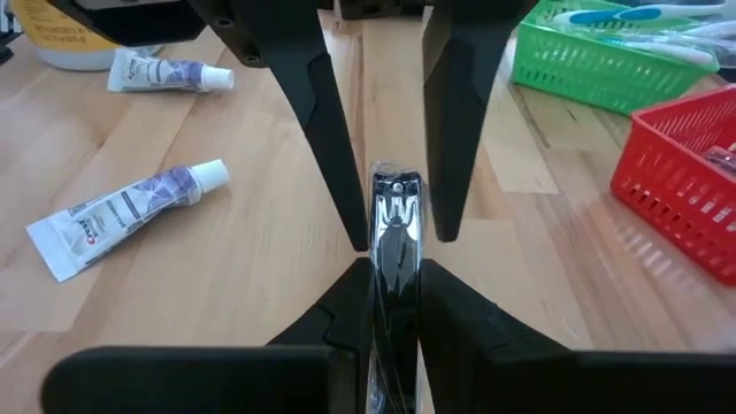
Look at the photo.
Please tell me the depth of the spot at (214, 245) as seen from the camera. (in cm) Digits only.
20.7
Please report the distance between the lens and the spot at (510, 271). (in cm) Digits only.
20.9
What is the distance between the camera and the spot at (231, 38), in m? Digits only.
0.108
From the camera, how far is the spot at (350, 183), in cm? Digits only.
10.0
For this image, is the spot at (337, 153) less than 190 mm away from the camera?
yes
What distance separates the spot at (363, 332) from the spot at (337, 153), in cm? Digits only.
4.7
